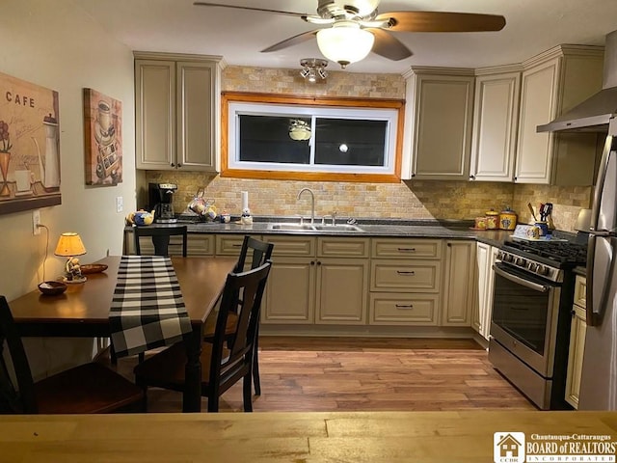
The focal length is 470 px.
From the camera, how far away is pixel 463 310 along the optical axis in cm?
389

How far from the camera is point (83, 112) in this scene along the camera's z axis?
286 centimetres

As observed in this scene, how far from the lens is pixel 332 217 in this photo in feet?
14.2

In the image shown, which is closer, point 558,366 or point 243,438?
point 243,438

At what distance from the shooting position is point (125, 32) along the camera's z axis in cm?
324

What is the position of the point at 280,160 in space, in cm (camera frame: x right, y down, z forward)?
(-27, -66, 438)

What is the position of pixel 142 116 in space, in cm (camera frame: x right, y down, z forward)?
(-138, -95, 387)

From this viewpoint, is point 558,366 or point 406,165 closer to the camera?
point 558,366

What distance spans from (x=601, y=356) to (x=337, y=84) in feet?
9.78

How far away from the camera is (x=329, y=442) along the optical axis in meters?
0.86

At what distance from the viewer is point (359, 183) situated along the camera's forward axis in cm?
437

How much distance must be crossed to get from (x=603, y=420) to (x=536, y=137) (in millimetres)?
3081

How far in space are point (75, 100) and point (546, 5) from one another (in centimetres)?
269

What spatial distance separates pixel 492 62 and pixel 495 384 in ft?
8.07

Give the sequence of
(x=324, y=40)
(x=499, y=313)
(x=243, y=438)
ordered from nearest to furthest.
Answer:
(x=243, y=438), (x=324, y=40), (x=499, y=313)

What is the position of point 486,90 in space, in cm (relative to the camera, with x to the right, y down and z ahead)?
(150, -119, 395)

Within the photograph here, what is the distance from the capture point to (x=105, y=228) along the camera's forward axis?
129 inches

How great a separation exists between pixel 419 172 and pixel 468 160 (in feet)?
1.41

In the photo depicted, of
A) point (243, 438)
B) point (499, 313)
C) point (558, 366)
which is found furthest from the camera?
point (499, 313)

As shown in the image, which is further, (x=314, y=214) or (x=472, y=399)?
(x=314, y=214)

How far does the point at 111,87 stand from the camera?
3318 mm

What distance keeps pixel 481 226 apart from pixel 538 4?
83.1 inches

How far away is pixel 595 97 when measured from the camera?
3025 millimetres
